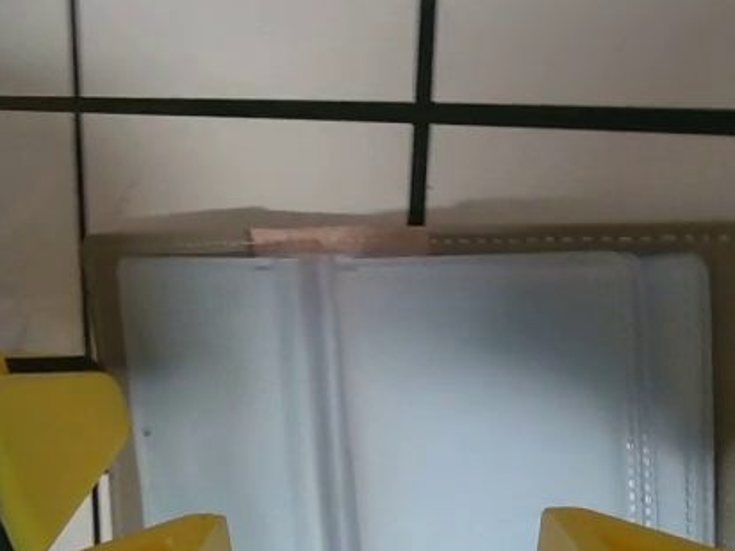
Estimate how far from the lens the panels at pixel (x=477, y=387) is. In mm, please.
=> Approximately 122 millimeters
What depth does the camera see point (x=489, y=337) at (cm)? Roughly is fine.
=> Approximately 12 centimeters
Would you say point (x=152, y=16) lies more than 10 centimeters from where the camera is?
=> Yes
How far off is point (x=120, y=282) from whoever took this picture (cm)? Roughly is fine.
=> Approximately 18 centimeters
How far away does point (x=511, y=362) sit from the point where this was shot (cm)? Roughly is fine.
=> Approximately 12 centimeters
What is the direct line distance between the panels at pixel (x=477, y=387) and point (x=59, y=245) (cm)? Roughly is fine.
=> Approximately 13 centimeters
